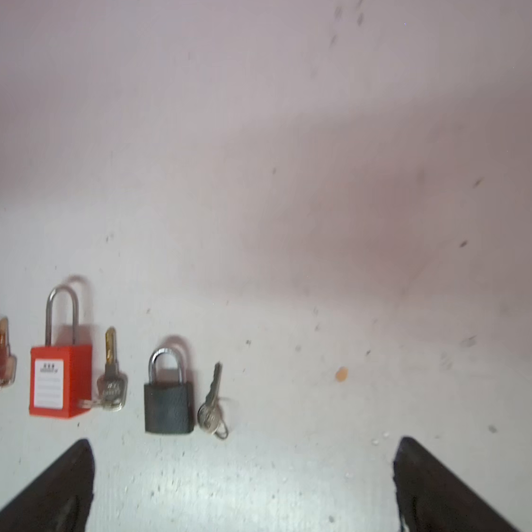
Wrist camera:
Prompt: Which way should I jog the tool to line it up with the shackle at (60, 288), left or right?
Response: Left.

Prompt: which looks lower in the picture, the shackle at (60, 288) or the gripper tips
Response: The gripper tips.

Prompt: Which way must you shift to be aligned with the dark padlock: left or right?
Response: Left.

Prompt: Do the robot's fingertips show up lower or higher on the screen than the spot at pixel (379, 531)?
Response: Higher.

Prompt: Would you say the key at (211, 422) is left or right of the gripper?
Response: Left.

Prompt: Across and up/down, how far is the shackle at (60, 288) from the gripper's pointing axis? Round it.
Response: 14 cm left, then 4 cm down.

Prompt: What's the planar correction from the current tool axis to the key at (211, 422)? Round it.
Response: 2 cm left, then 8 cm down.

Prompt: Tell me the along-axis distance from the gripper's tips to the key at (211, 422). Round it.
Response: 8 cm.

